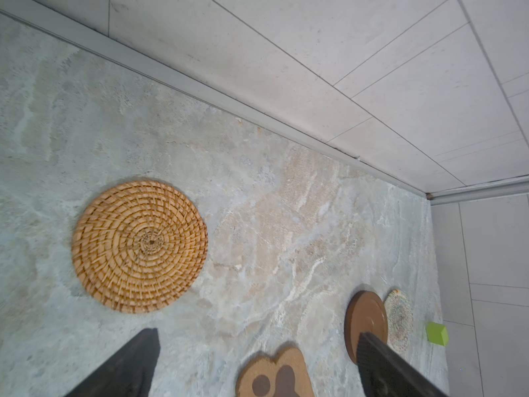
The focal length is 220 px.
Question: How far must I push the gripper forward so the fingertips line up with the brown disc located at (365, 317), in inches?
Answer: 7.5 in.

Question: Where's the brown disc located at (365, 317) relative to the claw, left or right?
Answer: Right.

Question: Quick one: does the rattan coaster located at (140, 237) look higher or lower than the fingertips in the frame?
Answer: Higher.

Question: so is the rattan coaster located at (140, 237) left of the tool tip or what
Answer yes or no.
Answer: Yes.

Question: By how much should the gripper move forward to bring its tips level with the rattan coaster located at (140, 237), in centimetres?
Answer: 10.7 cm.

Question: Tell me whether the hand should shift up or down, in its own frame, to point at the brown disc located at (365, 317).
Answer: Down.

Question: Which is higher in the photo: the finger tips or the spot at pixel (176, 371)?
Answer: The finger tips.

